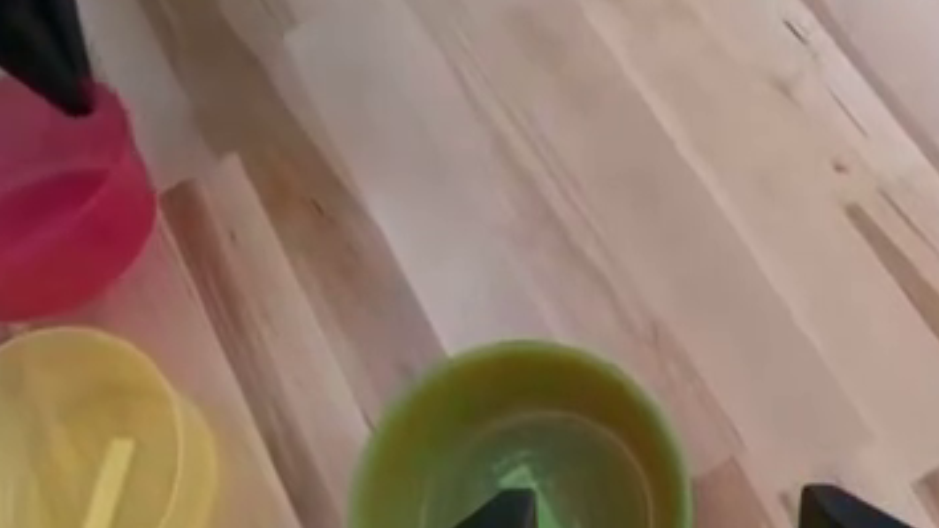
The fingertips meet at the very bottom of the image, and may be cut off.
The distance separating the green bowl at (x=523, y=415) from the fingertips is twenty-five centimetres.
